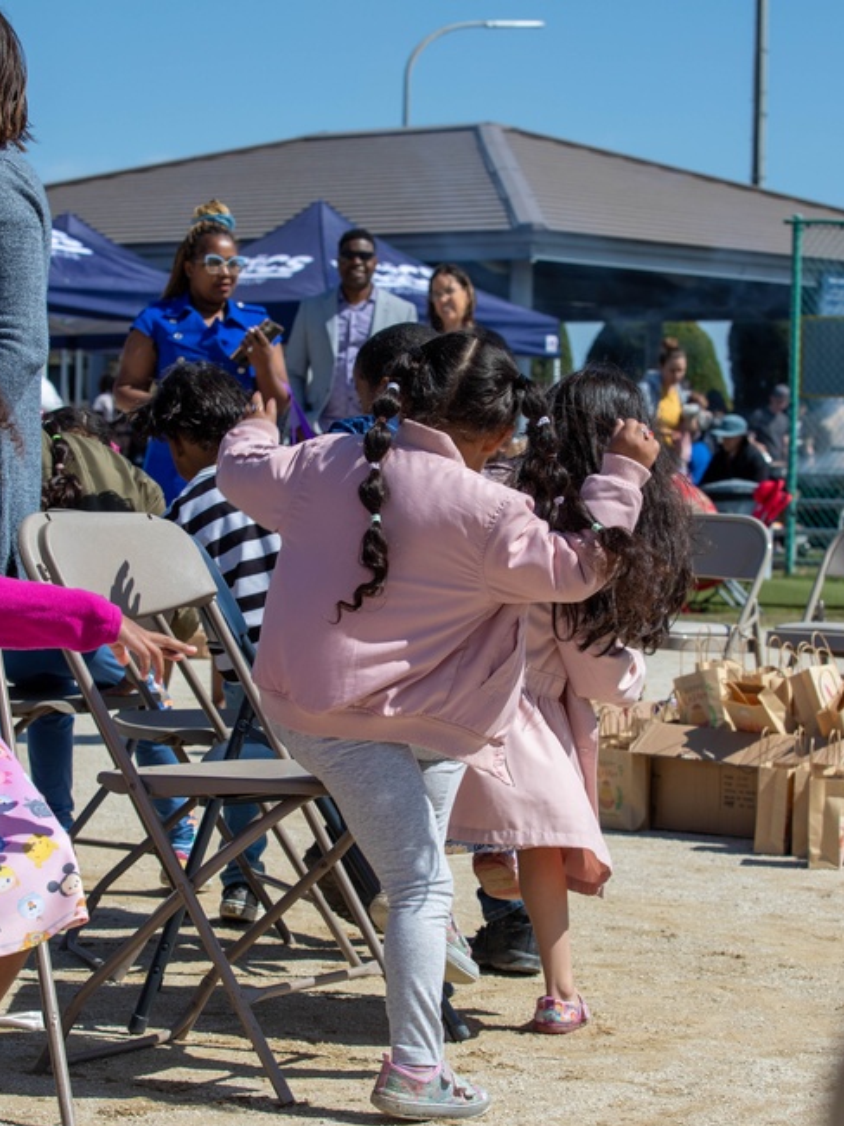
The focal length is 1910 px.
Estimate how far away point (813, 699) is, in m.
5.879
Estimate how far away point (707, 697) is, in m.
6.078
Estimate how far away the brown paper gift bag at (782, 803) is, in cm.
573.0
